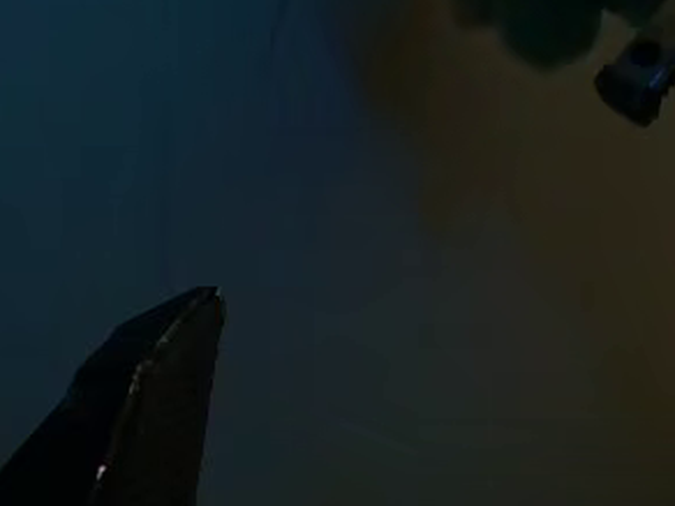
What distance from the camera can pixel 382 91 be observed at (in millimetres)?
286

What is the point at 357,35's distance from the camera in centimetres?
27.5

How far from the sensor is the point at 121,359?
9.1 cm

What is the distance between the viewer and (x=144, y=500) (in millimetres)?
84

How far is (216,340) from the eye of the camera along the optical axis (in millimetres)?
112

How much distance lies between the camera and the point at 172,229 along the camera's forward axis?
0.267 metres

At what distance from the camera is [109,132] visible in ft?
0.816

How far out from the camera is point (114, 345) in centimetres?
9.5

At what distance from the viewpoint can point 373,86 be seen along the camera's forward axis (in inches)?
11.17
